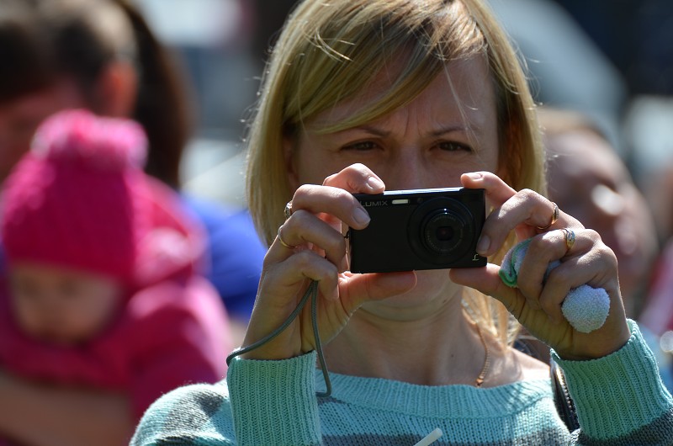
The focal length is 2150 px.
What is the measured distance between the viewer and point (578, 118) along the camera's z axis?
8.40 meters

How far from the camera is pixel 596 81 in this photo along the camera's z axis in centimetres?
1670

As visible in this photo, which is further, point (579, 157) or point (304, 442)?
point (579, 157)

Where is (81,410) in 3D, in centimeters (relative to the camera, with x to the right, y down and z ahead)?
(-75, 55, 629)

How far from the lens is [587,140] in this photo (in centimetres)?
800

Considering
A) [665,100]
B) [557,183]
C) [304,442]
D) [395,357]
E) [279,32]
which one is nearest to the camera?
[304,442]

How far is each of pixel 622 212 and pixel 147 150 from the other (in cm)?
171

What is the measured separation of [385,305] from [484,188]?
22.0 inches

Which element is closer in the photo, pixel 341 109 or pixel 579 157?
pixel 341 109

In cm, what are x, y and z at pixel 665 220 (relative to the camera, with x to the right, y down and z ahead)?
(183, -1, 1201)

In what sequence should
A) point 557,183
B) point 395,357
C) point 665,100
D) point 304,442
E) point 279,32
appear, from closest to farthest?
point 304,442, point 395,357, point 279,32, point 557,183, point 665,100

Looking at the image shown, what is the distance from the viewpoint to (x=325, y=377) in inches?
151

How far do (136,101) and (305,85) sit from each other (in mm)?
3840

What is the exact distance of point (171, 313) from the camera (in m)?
6.29

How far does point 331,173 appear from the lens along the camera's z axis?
423 cm

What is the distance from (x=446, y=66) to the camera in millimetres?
4184

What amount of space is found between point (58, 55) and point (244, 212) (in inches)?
35.6

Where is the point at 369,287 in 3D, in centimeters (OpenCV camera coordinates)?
(6, 11, 373)

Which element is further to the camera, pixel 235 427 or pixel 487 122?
pixel 487 122

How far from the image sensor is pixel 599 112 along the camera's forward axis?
53.6 feet

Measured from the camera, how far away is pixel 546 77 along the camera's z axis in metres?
16.0

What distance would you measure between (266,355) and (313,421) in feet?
0.45

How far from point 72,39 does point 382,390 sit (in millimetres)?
3897
